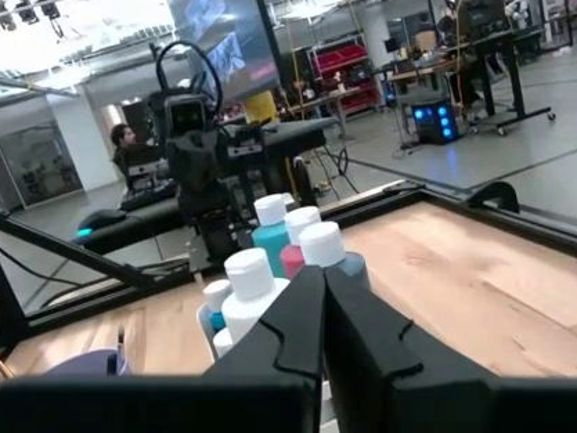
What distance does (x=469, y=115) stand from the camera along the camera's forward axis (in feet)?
16.03

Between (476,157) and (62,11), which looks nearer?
(476,157)

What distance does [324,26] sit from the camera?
499.7 cm

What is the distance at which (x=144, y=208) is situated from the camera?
3.808 feet

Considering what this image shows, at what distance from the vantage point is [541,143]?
388.3cm

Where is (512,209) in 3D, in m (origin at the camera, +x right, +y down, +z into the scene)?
(0.335, -0.011, 0.674)

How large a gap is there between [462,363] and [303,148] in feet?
3.84

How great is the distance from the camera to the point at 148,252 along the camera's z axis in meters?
1.01

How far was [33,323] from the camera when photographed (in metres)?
0.73

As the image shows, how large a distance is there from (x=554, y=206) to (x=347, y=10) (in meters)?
3.38

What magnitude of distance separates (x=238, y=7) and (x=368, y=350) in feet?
3.54

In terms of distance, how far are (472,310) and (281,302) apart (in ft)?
1.38

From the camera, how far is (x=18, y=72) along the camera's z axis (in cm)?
450.5

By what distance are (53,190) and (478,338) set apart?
17.373ft

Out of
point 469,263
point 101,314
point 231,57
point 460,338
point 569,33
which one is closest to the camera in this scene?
point 460,338

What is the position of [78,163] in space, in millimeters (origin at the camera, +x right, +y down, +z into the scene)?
(-2334, -583, 4888)

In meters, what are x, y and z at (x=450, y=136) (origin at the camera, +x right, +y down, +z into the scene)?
(1.711, -0.851, 4.752)

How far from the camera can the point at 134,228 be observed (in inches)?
42.30

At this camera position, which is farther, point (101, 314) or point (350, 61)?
point (350, 61)

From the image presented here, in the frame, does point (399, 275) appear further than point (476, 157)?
No

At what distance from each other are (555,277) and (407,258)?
18.2 centimetres

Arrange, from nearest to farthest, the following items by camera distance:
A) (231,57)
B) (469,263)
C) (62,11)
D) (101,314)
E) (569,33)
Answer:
(469,263) → (101,314) → (231,57) → (62,11) → (569,33)

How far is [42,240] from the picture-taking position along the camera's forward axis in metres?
0.69
